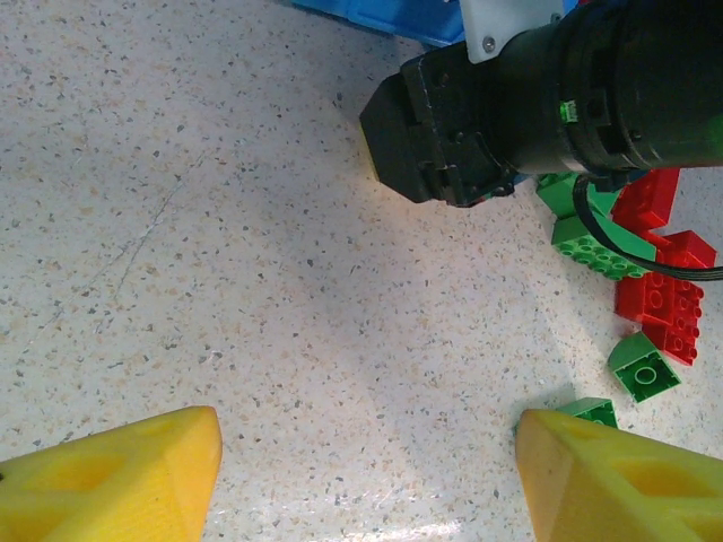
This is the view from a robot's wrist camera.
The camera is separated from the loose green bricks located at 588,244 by 29 cm.
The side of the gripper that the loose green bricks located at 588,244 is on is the right.
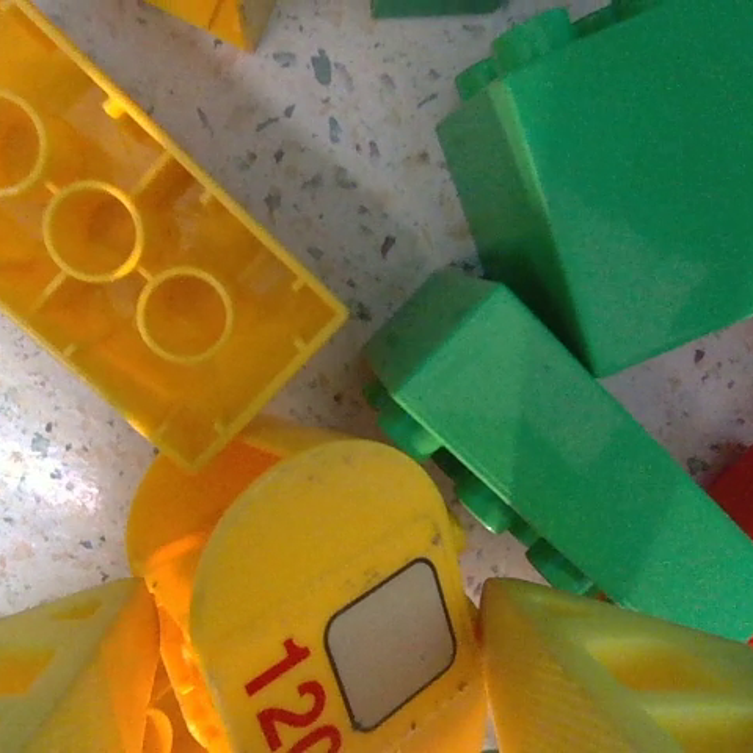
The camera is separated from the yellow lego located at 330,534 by 7 cm.
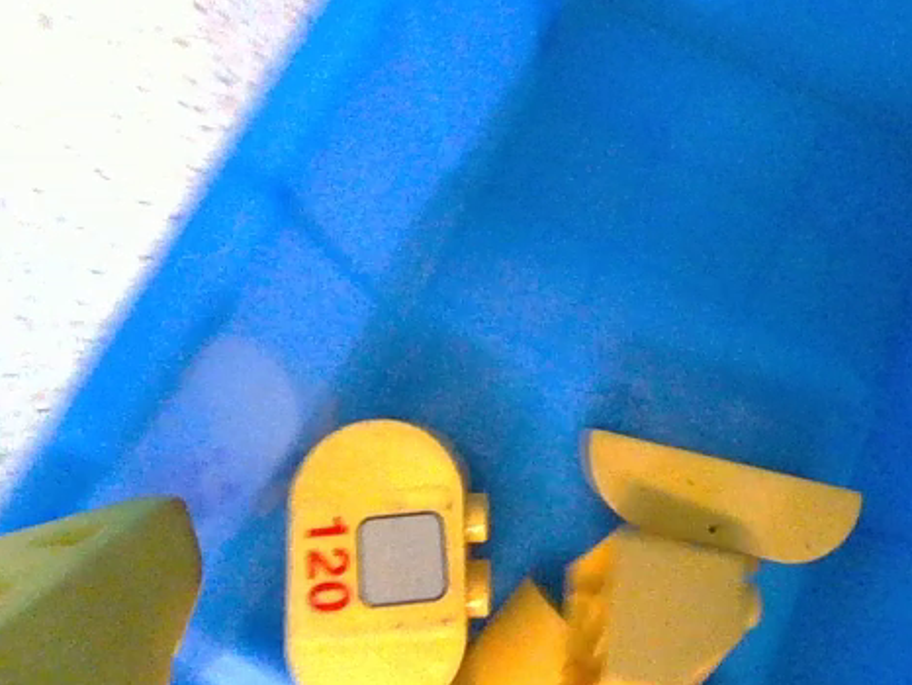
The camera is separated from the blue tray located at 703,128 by 22 cm.
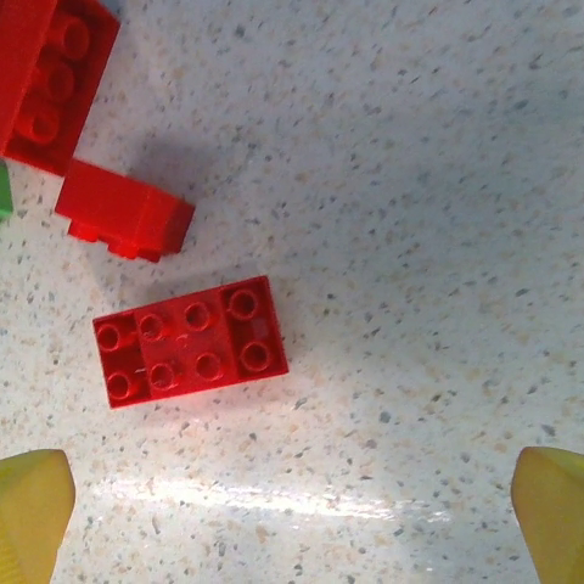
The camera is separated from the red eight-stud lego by 15 cm.
